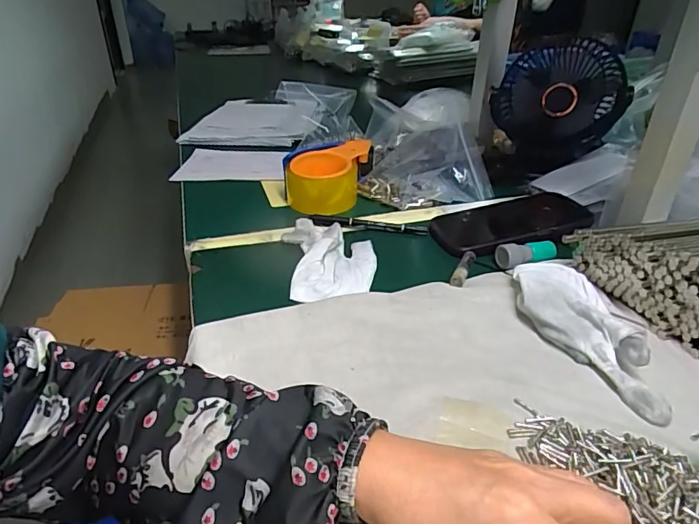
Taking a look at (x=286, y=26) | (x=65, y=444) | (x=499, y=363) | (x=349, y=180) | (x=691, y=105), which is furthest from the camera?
(x=286, y=26)

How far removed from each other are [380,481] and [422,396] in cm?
12.7

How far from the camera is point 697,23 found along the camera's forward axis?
1.290ft

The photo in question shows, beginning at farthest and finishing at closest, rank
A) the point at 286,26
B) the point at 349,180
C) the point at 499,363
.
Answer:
1. the point at 286,26
2. the point at 349,180
3. the point at 499,363

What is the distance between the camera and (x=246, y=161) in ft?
2.57

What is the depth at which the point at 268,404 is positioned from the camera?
261 mm

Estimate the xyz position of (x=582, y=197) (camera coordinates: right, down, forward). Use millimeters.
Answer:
(275, -76, 574)

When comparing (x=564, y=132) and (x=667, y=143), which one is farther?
(x=564, y=132)

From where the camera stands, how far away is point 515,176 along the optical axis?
69.8 cm

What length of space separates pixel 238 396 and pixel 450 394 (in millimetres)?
159

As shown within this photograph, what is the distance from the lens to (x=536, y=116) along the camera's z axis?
2.216 feet

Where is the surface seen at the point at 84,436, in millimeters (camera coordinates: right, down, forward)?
(-148, 97, 257)

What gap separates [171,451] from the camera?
247 mm

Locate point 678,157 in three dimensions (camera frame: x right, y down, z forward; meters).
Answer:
(0.304, -0.097, 0.454)

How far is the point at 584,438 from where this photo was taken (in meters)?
0.31

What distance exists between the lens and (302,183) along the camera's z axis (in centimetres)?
60.4

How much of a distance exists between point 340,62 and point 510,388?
1.35 m

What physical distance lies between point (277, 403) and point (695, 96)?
43.3 centimetres

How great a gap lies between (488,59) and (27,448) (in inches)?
27.33

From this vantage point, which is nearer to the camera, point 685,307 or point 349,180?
point 685,307

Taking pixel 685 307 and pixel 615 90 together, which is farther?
pixel 615 90

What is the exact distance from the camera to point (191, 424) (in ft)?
0.83

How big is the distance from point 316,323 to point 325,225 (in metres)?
0.18
